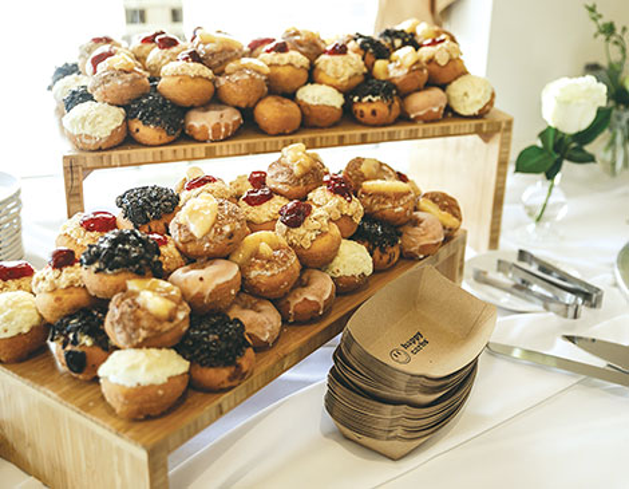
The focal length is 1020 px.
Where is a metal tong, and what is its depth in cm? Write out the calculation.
Pixel: (544, 286)
Edges: (474, 269), (601, 303)
Apparent span = √((601 − 474)² + (303 − 269)²) = 131 px
Physical span ≈ 13.2 cm
Distance = focal length × physical span ÷ apparent span = 1020 × 13.2 ÷ 131 = 102.8 cm
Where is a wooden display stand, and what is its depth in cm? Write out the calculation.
Pixel: (432, 169)
Edges: (67, 153), (505, 165)
Apparent span = √((505 − 67)² + (165 − 153)²) = 438 px
Physical span ≈ 51.7 cm
Distance = focal length × physical span ÷ apparent span = 1020 × 51.7 ÷ 438 = 120.4 cm
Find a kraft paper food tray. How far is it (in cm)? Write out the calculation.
Pixel: (423, 324)
Edges: (347, 324), (494, 324)
Apparent span = 494 − 347 = 147 px
Physical span ≈ 12.6 cm
Distance = focal length × physical span ÷ apparent span = 1020 × 12.6 ÷ 147 = 87.4 cm
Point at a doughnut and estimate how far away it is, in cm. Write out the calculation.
Pixel: (143, 381)
Edges: (101, 389), (188, 373)
Apparent span = √((188 − 101)² + (389 − 373)²) = 88 px
Physical span ≈ 6.3 cm
Distance = focal length × physical span ÷ apparent span = 1020 × 6.3 ÷ 88 = 73.0 cm
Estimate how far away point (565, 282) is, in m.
1.037
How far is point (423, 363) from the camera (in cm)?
86.2
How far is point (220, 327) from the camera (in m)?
0.772
